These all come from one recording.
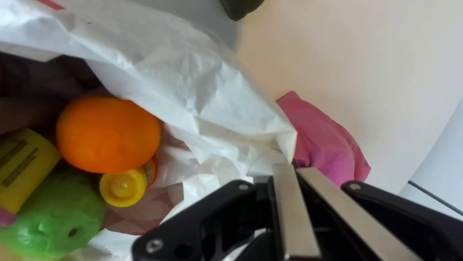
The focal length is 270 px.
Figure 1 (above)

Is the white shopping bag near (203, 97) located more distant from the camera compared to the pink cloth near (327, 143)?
nope
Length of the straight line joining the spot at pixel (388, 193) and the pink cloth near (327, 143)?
0.177m
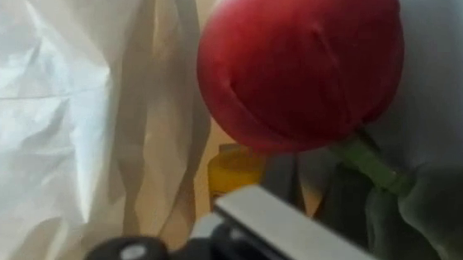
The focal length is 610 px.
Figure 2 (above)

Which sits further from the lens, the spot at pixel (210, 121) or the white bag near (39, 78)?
The spot at pixel (210, 121) is the more distant one.
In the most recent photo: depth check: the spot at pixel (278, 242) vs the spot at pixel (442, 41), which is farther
Probably the spot at pixel (442, 41).
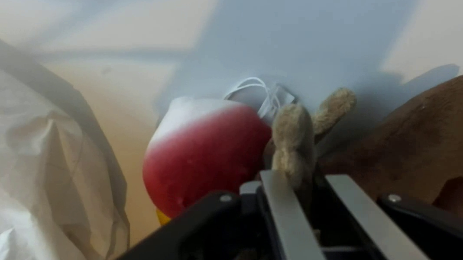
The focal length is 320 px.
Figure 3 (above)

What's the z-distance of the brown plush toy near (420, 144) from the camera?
Roughly 0.167m from the viewpoint.
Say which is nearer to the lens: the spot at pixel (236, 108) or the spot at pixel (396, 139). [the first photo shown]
It looks like the spot at pixel (236, 108) is nearer.
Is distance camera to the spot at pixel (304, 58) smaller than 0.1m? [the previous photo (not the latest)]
nope
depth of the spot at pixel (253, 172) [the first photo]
0.148m.
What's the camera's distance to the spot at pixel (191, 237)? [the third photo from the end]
About 0.085m.
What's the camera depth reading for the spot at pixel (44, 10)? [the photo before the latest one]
Depth: 0.225m.
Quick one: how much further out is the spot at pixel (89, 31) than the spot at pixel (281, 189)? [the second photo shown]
About 0.091m.
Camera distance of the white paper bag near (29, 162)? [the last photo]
Estimated at 0.173m.
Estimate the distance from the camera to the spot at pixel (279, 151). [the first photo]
Close to 0.155m.
